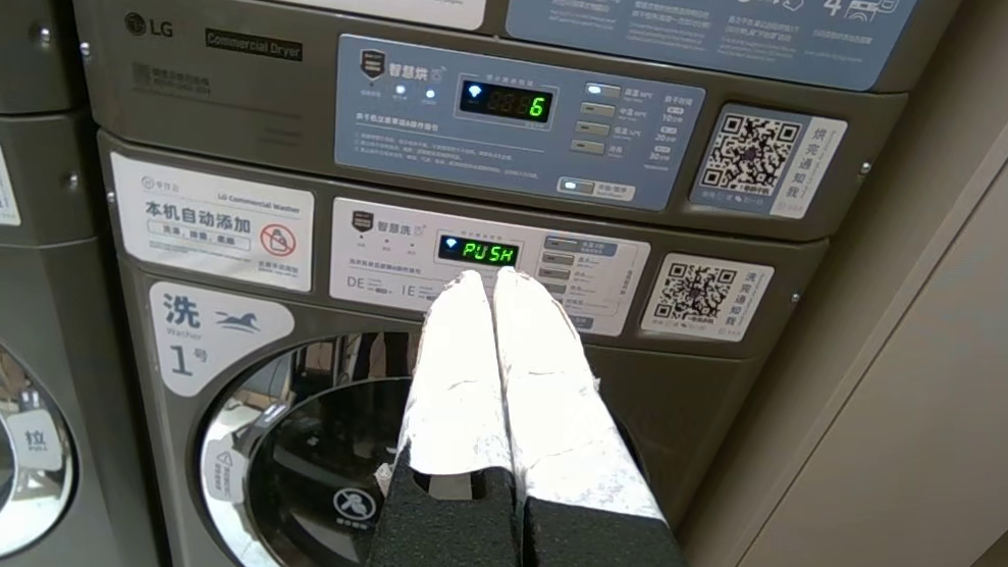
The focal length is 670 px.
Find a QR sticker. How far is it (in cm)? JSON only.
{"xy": [756, 140], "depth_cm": 52.7}
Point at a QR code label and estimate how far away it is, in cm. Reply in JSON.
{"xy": [706, 295], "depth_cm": 61.6}
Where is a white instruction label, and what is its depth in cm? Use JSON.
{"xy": [222, 226], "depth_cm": 60.3}
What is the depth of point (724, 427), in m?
0.73
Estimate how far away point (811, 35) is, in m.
0.48
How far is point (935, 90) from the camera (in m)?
0.54
